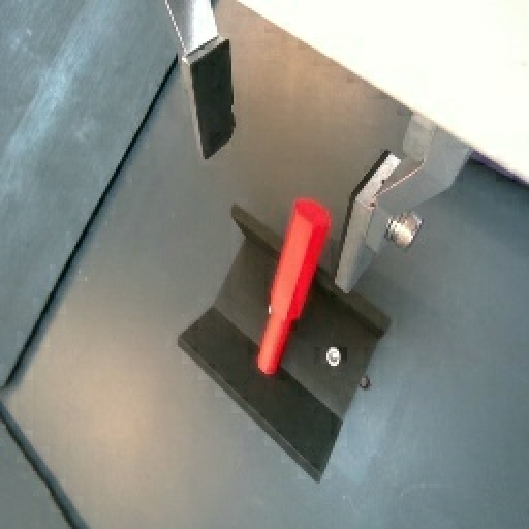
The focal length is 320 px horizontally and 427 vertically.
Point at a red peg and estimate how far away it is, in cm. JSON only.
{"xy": [308, 224], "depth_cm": 17.4}
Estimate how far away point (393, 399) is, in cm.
22.6
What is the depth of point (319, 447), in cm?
20.6
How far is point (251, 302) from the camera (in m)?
0.257
